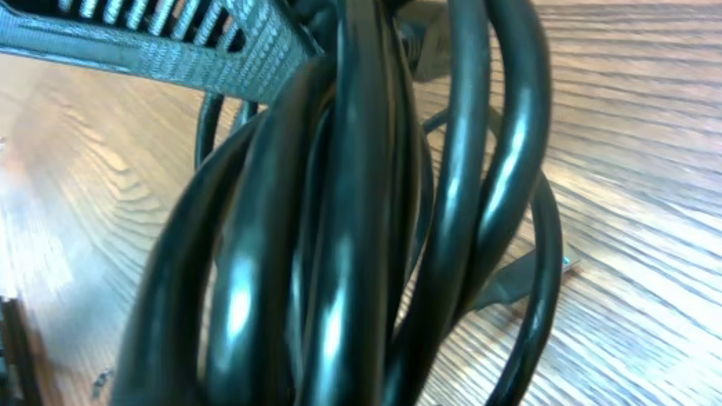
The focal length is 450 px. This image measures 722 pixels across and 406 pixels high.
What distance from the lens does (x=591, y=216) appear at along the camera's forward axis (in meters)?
0.212

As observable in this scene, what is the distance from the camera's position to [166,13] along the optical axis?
3.69 inches

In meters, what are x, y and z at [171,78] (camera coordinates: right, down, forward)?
(-0.043, -0.029, 0.099)

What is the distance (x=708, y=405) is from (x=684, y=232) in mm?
65

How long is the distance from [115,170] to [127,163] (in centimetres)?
2.2

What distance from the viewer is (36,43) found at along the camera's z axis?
0.298 feet

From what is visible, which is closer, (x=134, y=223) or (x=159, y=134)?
(x=134, y=223)

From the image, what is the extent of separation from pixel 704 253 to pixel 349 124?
18.4cm

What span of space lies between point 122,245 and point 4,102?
563 millimetres

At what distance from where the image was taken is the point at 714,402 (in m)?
0.168

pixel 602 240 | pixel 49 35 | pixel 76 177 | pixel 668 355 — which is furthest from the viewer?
pixel 76 177

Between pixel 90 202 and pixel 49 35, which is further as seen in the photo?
pixel 90 202

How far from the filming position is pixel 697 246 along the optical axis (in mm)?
187

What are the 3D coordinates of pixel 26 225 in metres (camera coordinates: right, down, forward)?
(-0.439, 0.030, 0.556)

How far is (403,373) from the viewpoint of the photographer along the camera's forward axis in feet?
0.232

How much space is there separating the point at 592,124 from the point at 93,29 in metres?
0.218

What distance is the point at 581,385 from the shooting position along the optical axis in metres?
0.190

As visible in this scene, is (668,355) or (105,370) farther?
(105,370)

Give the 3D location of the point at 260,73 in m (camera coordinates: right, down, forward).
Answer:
(-0.023, -0.029, 0.099)

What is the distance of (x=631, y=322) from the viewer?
0.189 metres

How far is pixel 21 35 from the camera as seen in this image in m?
0.089

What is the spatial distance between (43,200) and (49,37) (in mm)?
584

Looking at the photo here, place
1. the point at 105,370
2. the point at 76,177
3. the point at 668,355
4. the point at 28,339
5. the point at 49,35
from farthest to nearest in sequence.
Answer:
the point at 76,177 > the point at 28,339 > the point at 105,370 > the point at 668,355 > the point at 49,35
